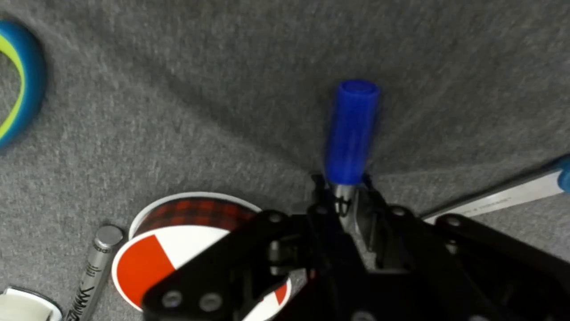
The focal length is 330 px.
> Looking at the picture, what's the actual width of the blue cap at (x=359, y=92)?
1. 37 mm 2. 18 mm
2
